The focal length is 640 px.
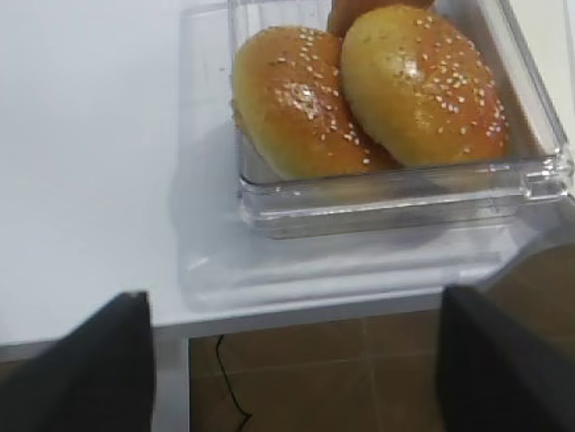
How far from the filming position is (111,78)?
371mm

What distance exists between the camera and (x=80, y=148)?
343mm

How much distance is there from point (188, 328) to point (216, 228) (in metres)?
0.050

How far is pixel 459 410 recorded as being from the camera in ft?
0.354

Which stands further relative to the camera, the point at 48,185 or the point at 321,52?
the point at 48,185

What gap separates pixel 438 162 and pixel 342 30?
0.088 m

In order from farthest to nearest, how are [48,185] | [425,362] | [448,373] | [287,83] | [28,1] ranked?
[425,362] > [28,1] > [48,185] > [287,83] > [448,373]

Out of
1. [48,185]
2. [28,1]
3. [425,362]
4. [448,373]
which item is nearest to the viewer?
[448,373]

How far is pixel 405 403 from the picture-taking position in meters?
1.071

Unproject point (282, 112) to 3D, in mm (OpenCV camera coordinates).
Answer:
(-2, -43, 265)

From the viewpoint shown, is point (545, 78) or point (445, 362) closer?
point (445, 362)

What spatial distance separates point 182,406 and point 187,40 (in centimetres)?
82.2

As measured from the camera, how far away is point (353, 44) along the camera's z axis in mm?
279

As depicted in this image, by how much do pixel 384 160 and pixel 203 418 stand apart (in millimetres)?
901

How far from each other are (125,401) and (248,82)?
18.9cm

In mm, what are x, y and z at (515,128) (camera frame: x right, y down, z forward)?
(102, -39, 291)

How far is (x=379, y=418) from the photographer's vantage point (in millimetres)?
1061

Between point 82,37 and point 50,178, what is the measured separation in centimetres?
10.6

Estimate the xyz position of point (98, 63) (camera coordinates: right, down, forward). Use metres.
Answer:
(-0.111, -0.089, 0.379)

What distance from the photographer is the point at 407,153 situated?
0.267 metres

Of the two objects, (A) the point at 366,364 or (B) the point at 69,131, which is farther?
(A) the point at 366,364

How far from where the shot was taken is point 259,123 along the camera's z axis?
0.268 m

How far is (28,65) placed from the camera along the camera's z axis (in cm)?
38.0
